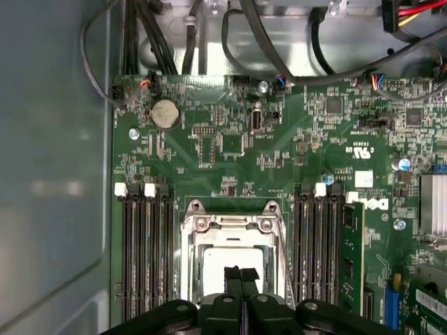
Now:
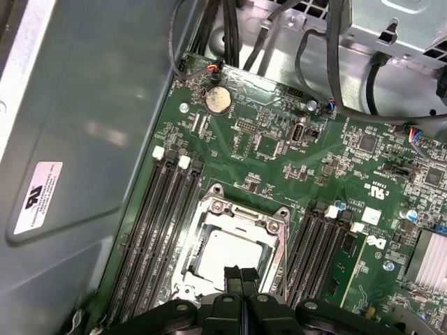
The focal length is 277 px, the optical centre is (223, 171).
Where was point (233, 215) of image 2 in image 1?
[220, 226]
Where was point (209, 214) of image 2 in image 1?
[195, 234]
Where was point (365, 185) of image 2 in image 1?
[346, 149]
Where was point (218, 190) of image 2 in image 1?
[197, 206]
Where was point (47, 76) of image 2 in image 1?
out of view
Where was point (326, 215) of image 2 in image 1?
[315, 195]
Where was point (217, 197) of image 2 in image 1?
[198, 214]
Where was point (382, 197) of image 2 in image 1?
[368, 156]
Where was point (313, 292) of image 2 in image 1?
[330, 278]
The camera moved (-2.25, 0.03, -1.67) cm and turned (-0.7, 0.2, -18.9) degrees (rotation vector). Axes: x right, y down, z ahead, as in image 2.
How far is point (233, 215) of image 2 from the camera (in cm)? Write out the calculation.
Match in image 1: (220, 226)
Lens distortion: small
With the camera's turn undone = (220, 226) rotated by (0.7, -0.2, 18.9) degrees = (202, 218)
Shift in x = 202 - 233 = -31 px
Pixels from centre = 202 - 223 = -21 px
Depth = (focal length * move right - pixels from centre * move ahead) / shift = (277 * (-2.25) - (-21) * (-1.67)) / (-31) = (-623.25 - 35.07) / (-31) = -658.32 / (-31) = 21.2 cm
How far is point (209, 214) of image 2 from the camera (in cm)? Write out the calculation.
Match in image 1: (195, 234)
Lens distortion: small
With the camera's turn undone = (195, 234) rotated by (0.7, -0.2, 18.9) degrees = (176, 218)
Shift in x = 176 - 209 = -33 px
Pixels from centre = 176 - 223 = -47 px
Depth = (focal length * move right - pixels from centre * move ahead) / shift = (277 * (-2.25) - (-47) * (-1.67)) / (-33) = (-623.25 - 78.49) / (-33) = -701.74 / (-33) = 21.3 cm
